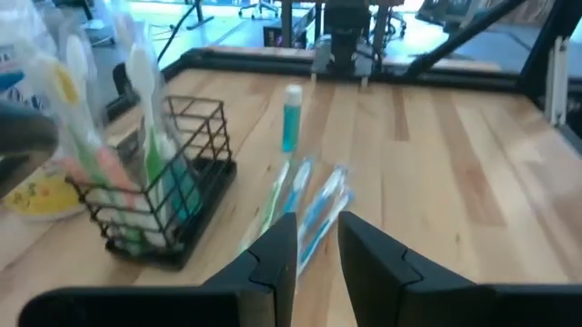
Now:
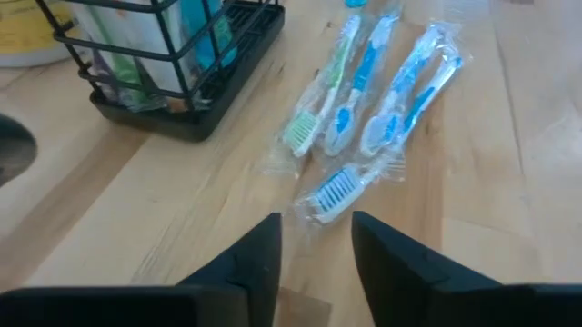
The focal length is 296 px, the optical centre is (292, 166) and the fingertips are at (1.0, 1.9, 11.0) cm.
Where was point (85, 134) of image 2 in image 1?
[99, 272]
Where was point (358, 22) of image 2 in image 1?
[287, 168]
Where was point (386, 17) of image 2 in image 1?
[306, 163]
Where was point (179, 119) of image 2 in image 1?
[163, 259]
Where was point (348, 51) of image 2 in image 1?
[278, 194]
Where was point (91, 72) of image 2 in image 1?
[108, 233]
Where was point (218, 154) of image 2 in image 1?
[190, 278]
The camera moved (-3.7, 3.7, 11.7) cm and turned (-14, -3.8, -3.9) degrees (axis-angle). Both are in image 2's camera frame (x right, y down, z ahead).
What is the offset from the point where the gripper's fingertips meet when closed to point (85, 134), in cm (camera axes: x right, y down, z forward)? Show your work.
In image 1: (99, 272)
Lens distortion: small
Without the rotation = (99, 272) rotated by (14, 3.8, 3.9) degrees = (130, 182)
Disparity in y = 182 − 134 = 48 px
Pixels from centre = 182 − 166 = 16 px
Depth = (focal length × move down − pixels from centre × move ahead) / disparity = (296 × 3.7 − 16 × 11.7) / 48 = (1095.2 − 187.2) / 48 = 908 / 48 = 18.9 cm
Right of the camera ≈ -13.4 cm
Down from the camera ≈ -2.1 cm
Offset = (right, down, depth) − fingertips = (-13.4, -2.1, 18.9) − (1.0, 1.9, 11.0) = (-14.4, -4.0, 7.9) cm
Would closing now pinch that exact spot? no
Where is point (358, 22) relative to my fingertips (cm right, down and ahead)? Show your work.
In image 1: (287, 168)
Lens distortion: small
Without the rotation = (287, 168) rotated by (14, 3.8, 3.9) degrees = (309, 95)
Disparity in y = 95 − 22 = 73 px
Pixels from centre = 95 − 166 = -71 px
Depth = (focal length × move down − pixels from centre × move ahead) / disparity = (296 × 3.7 − (-71) × 11.7) / 73 = (1095.2 − (-830.7)) / 73 = 1925.9 / 73 = 26.4 cm
Right of the camera ≈ 5.9 cm
Down from the camera ≈ -13.0 cm
Offset = (right, down, depth) − fingertips = (5.9, -13.0, 26.4) − (1.0, 1.9, 11.0) = (4.9, -14.9, 15.4) cm
Would closing now pinch that exact spot? no
